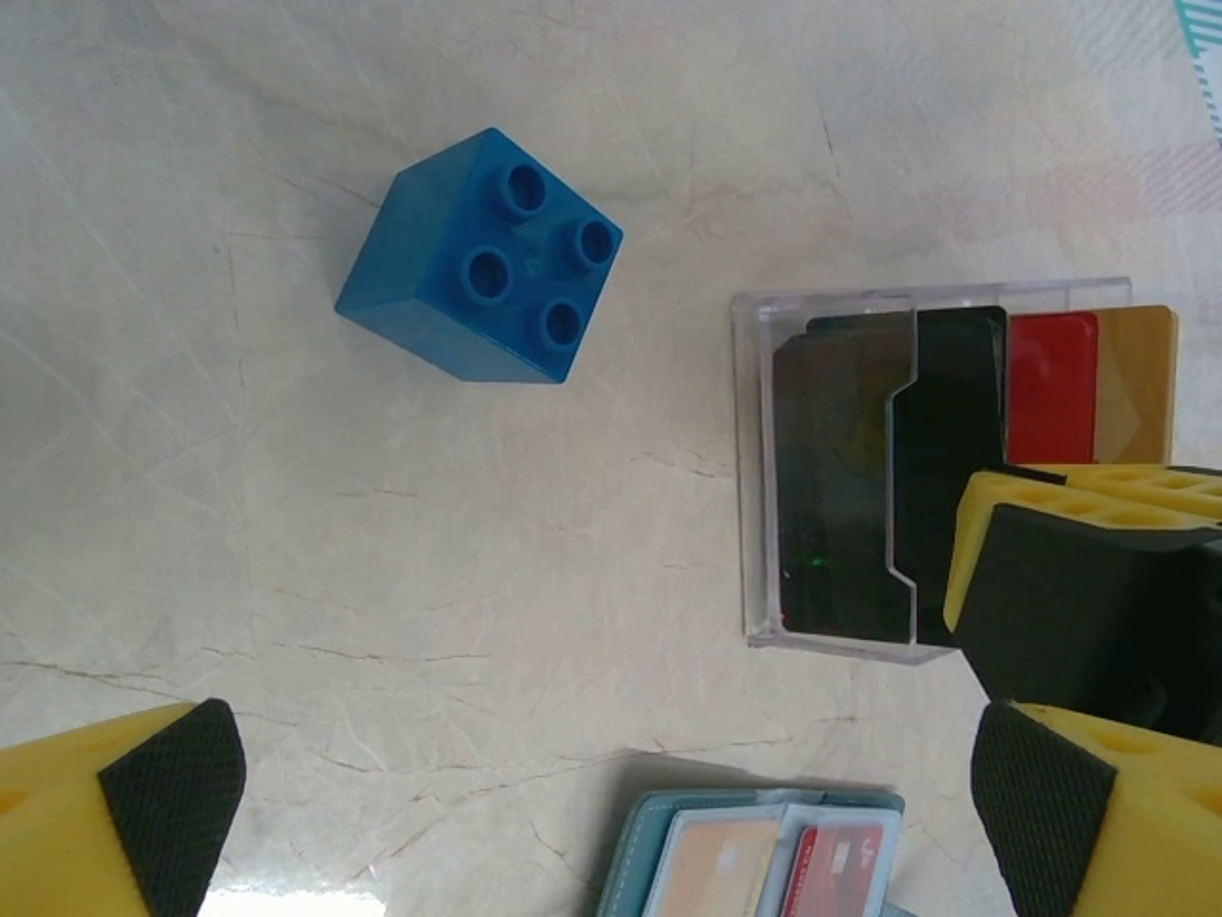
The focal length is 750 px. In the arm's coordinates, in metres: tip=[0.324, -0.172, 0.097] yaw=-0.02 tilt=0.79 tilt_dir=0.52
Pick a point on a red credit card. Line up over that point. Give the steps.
Red credit card: at (837, 858)
Going straight down, the gripper lands at: (349, 611)
Offset right in the image: about 0.162 m
Offset up in the image: about -0.115 m
Image right, in the arm's axes = (cos(yaw), sin(yaw)) = (cos(-0.02), sin(-0.02)) = (1.000, -0.020)
Image up, in the arm's axes = (-sin(yaw), cos(yaw)) = (0.020, 1.000)
Move = offset right * image right + offset up * image up = 0.162 * (1.000, -0.020) + (-0.115) * (0.020, 1.000) = (0.160, -0.118) m
Goal = tip + move = (0.324, -0.172) + (0.160, -0.118) = (0.484, -0.290) m
Length of the move = sqrt(0.160^2 + (-0.118)^2) = 0.199 m
Already lined up (within 0.02 m)? 0.199 >= 0.02, so no
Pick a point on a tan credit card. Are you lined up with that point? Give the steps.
Tan credit card: at (718, 864)
Going straight down, the gripper lands at: (349, 611)
Offset right in the image: about 0.101 m
Offset up in the image: about -0.091 m
Image right, in the arm's axes = (cos(yaw), sin(yaw)) = (cos(-0.02), sin(-0.02)) = (1.000, -0.020)
Image up, in the arm's axes = (-sin(yaw), cos(yaw)) = (0.020, 1.000)
Move = offset right * image right + offset up * image up = 0.101 * (1.000, -0.020) + (-0.091) * (0.020, 1.000) = (0.099, -0.093) m
Goal = tip + move = (0.324, -0.172) + (0.099, -0.093) = (0.423, -0.265) m
Length of the move = sqrt(0.099^2 + (-0.093)^2) = 0.136 m
Lined up (within 0.02 m)? 0.136 >= 0.02, so no
